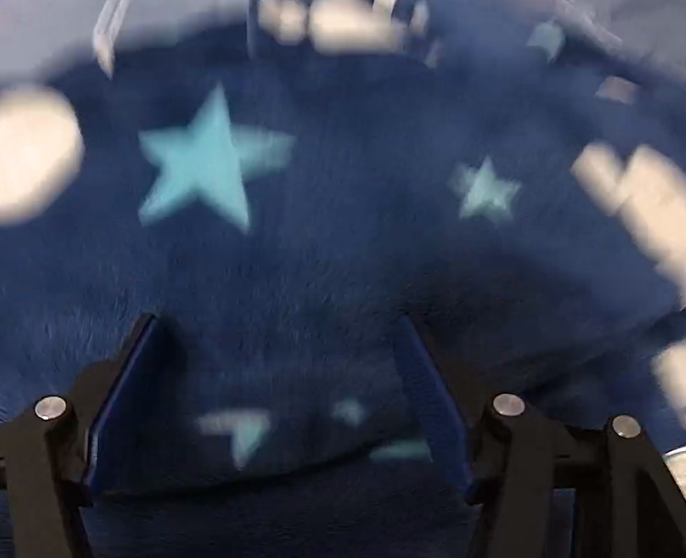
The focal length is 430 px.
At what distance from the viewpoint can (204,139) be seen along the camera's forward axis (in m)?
0.142

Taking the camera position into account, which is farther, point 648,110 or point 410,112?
point 648,110

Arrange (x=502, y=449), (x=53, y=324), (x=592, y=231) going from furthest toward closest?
1. (x=592, y=231)
2. (x=53, y=324)
3. (x=502, y=449)

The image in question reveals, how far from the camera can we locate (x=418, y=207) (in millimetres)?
140

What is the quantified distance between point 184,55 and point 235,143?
0.077m

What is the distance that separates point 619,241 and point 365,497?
138 mm

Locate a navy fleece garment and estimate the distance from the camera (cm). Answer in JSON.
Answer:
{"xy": [324, 232], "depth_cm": 13.1}

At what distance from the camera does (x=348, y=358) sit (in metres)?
0.117

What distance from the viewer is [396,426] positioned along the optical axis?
110 millimetres

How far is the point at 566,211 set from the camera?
0.154 m

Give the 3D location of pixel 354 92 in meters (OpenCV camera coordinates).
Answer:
(0.006, -0.074, 0.163)

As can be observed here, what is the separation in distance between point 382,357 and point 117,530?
0.085m

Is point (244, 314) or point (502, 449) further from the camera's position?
point (244, 314)

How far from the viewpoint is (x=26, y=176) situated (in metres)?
0.119

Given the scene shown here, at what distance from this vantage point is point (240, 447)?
100 mm

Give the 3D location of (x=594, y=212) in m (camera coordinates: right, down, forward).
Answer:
(0.106, -0.023, 0.158)

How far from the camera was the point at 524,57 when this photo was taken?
0.663 feet

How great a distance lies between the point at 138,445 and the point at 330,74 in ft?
0.509
